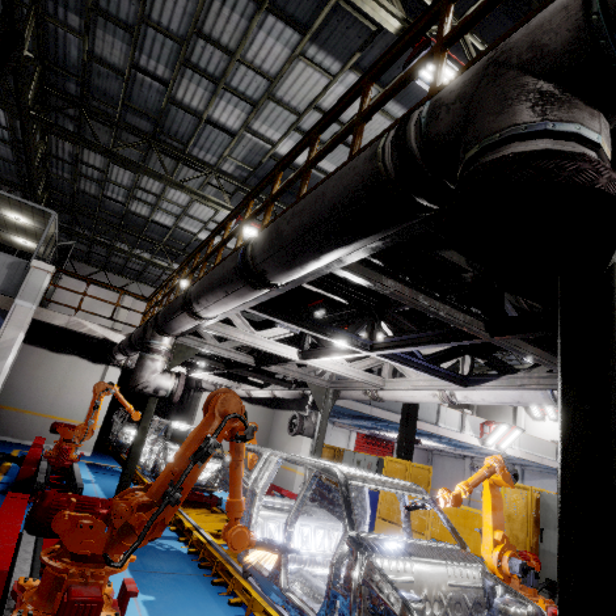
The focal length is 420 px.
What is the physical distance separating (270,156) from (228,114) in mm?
1602

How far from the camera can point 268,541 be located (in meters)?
4.41

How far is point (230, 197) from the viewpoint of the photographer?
45.5 feet

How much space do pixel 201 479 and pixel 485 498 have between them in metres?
7.02

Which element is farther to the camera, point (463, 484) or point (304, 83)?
point (304, 83)

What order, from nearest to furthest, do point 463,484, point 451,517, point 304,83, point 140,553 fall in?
1. point 463,484
2. point 140,553
3. point 304,83
4. point 451,517

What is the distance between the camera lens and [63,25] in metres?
8.70

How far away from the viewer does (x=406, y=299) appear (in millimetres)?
3769

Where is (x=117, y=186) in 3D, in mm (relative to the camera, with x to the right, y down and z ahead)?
(-6912, -4434, 14983)

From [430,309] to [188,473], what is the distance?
8.55 ft

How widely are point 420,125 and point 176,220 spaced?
52.7 feet

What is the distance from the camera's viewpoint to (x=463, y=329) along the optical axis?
13.8 feet

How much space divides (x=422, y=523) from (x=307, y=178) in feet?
32.4

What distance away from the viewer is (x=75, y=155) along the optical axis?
1342 cm

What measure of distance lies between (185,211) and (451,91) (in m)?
15.0

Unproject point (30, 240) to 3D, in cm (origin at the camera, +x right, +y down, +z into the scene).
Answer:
(-1084, -269, 1625)

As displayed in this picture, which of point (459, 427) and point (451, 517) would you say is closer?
point (451, 517)

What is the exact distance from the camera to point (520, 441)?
22967mm

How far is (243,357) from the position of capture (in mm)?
9284

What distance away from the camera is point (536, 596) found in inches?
232

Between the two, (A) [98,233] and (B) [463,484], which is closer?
(B) [463,484]

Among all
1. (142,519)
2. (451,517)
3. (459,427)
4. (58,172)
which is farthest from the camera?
(459,427)

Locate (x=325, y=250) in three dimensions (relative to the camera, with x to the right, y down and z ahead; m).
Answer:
(0.12, -0.39, 2.81)
